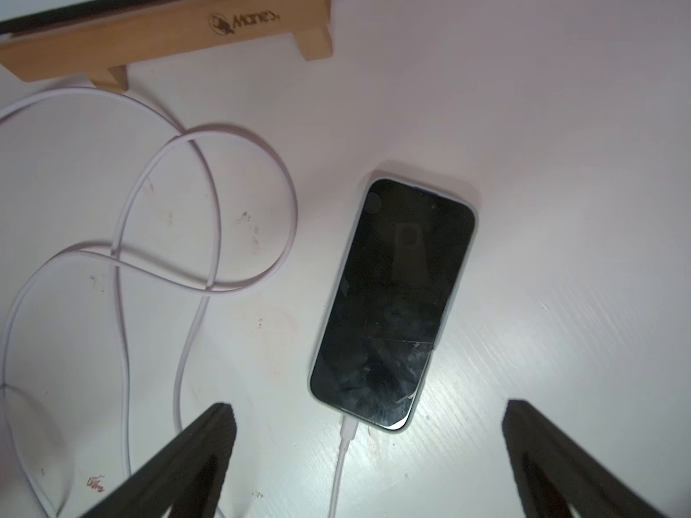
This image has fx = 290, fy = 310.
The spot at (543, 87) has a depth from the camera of 172 millimeters.
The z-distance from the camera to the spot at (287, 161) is 207 millimeters.
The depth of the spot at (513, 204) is 179 millimeters.
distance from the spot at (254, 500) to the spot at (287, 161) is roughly 236 millimeters
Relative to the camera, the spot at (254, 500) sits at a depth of 226 millimeters.
